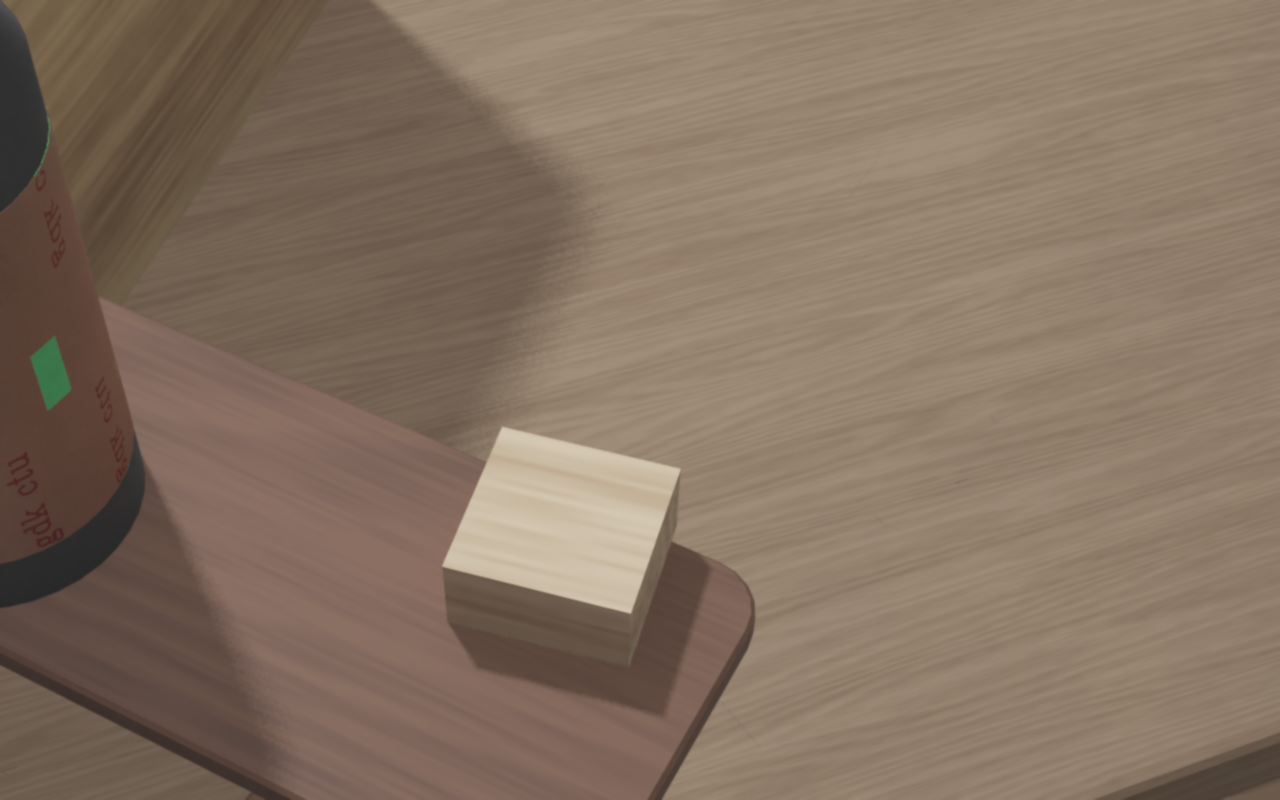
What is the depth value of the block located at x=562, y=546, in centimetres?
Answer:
39.2
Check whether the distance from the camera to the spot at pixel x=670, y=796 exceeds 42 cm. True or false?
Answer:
true
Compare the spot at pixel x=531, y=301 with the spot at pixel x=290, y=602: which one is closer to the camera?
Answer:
spot at pixel x=290, y=602
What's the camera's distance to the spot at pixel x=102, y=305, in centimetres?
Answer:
46.0
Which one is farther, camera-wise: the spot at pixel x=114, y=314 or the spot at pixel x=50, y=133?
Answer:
spot at pixel x=114, y=314
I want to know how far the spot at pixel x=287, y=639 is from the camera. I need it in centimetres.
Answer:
40.0
